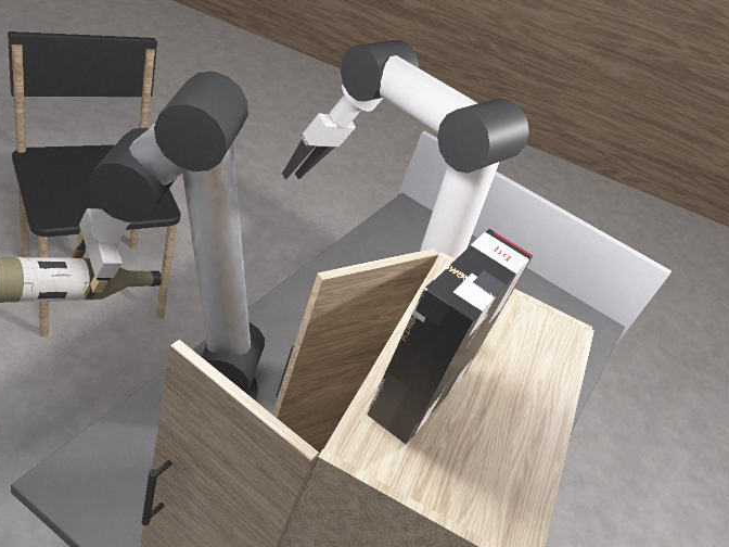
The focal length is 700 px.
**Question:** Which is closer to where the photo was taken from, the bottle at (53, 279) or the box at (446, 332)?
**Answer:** box

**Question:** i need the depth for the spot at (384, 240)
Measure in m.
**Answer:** 1.95

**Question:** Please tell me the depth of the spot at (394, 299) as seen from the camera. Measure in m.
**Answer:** 1.09

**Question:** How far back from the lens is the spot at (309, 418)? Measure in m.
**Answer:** 1.22

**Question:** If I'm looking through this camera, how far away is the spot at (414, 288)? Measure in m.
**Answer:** 1.10

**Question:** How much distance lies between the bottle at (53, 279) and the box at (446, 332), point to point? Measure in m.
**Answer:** 0.79

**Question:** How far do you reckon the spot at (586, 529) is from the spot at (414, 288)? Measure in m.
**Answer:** 1.60

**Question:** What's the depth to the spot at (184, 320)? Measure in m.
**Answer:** 2.49

